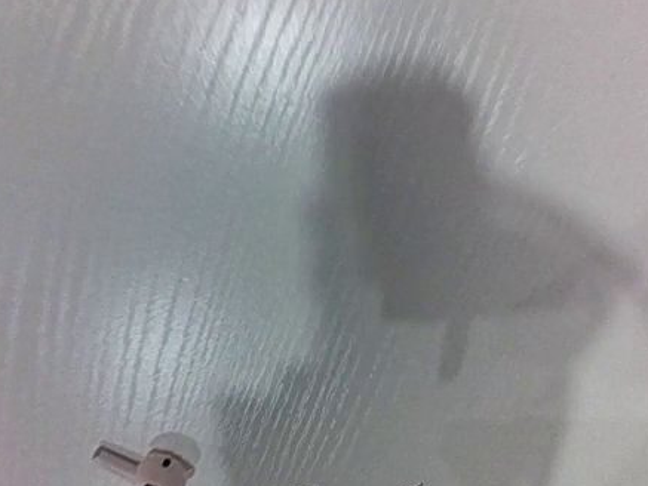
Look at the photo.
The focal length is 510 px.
Question: quick q: point <264, 473> farther from cam than point <221, 43>? (Y/N)
Answer: Y

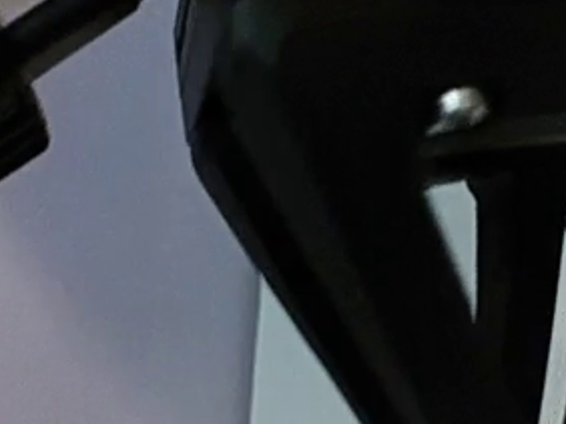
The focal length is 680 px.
Question: quick q: point <263, 191> farther from cam than point <494, 386>? (Y/N)
Answer: Y

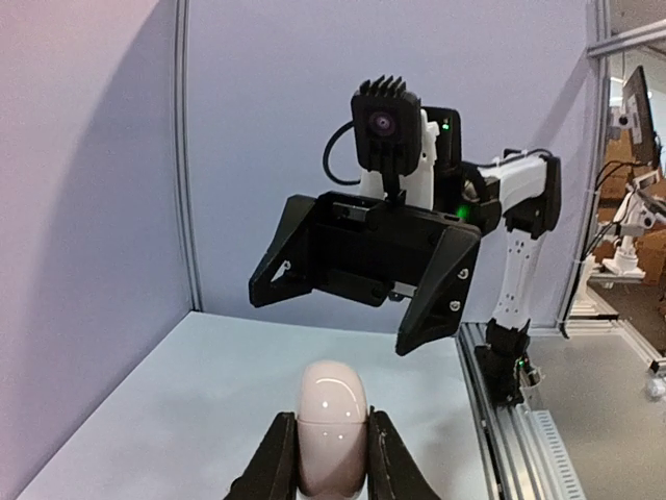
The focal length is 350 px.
Question: quick q: point <48, 432> farther from cam than point <450, 256>? (Y/N)
Answer: Y

